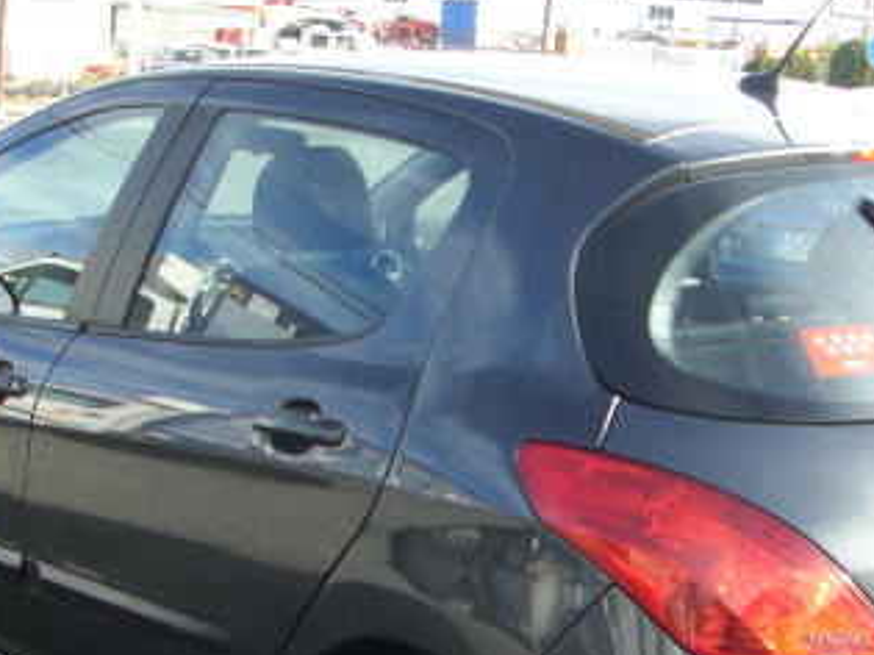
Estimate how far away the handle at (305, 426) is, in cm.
305.9
